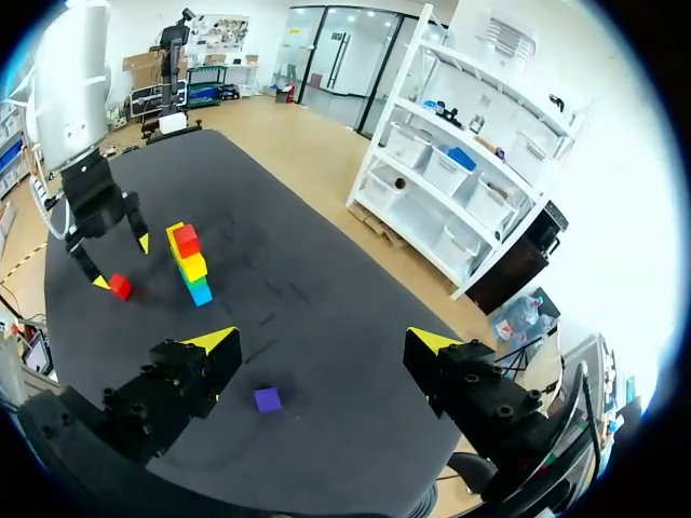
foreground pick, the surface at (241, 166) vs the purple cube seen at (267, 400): The purple cube seen at (267, 400)
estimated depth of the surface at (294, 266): 41.9 cm
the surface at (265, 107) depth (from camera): 298.9 cm
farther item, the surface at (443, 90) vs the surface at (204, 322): The surface at (443, 90)
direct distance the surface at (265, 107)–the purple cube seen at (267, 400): 382.9 cm
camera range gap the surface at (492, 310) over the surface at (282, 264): 101.6 cm
